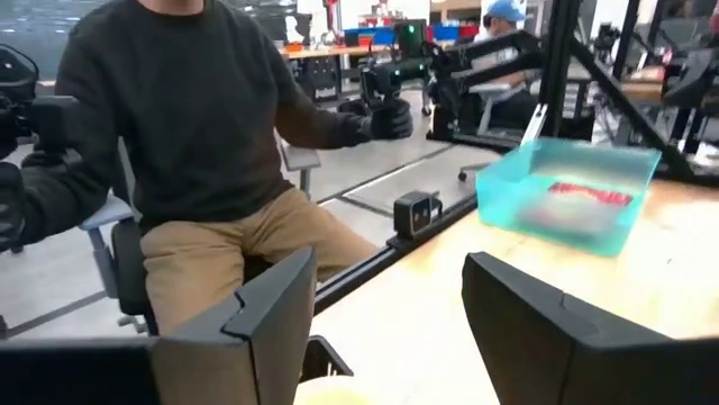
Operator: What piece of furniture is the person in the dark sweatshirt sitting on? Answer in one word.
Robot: Chair
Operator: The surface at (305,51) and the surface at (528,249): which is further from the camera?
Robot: surface at (305,51)
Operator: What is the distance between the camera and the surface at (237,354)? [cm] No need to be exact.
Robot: 5
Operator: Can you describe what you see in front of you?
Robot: A person in a dark sweatshirt and tan pants sits facing a light wooden table, with gloved hands at black handheld devices. A translucent teal bin with something red in it stands near the table's edge, and my two dark gripper jaws are in the foreground. Behind them is a busy workshop with benches, equipment and another person in a blue cap.
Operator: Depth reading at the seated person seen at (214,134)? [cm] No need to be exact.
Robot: 81
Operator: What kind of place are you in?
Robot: A workshop or lab
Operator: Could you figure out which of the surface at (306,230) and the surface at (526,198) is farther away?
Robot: surface at (306,230)
